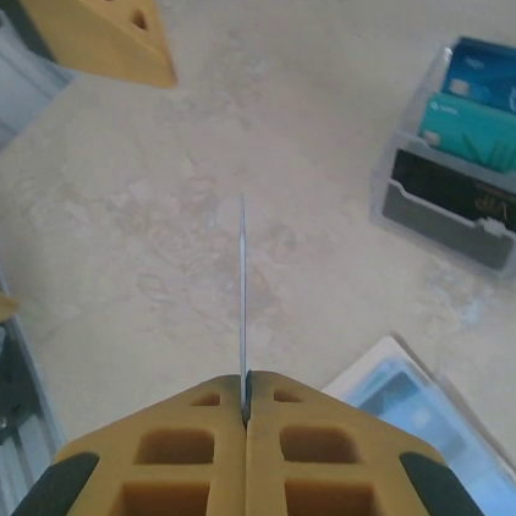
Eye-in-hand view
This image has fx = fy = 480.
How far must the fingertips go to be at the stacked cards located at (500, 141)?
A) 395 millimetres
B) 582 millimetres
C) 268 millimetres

C)

